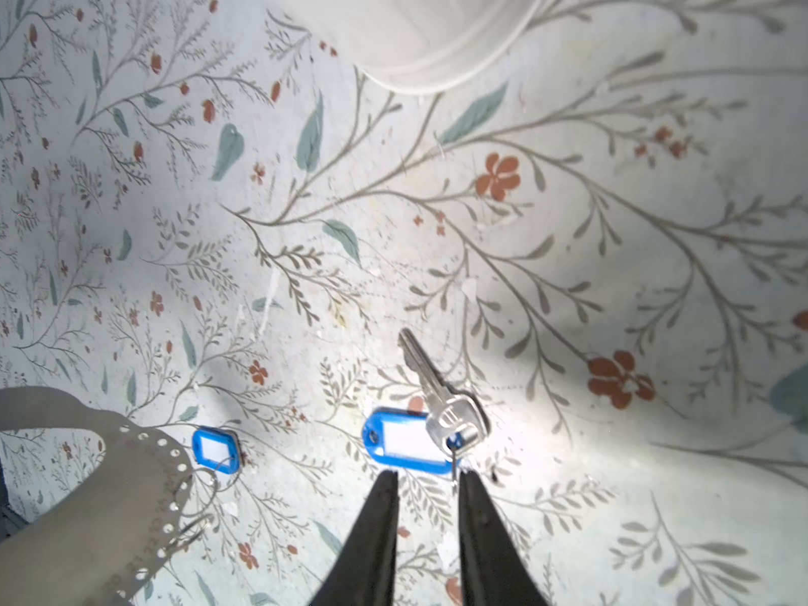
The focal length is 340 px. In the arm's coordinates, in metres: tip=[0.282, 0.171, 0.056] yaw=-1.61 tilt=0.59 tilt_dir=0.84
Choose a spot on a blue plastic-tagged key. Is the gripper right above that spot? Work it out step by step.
Blue plastic-tagged key: at (397, 440)
Where the gripper would land: (477, 419)
Error right in the image ≈ -0.038 m
Error up in the image ≈ -0.018 m
Image right, in the arm's axes = (cos(yaw), sin(yaw)) = (cos(-1.61), sin(-1.61)) = (-0.039, -0.999)
Image up, in the arm's axes = (-sin(yaw), cos(yaw)) = (0.999, -0.039)
Move = error right * image right + error up * image up = -0.038 * (-0.039, -0.999) + (-0.018) * (0.999, -0.039) = (-0.016, 0.039) m
New position = tip + move = (0.282, 0.171) + (-0.016, 0.039) = (0.266, 0.210) m
Length of the move = sqrt((-0.016)^2 + 0.039^2) = 0.042 m
Lined up (within 0.02 m)? 0.042 >= 0.02, so no
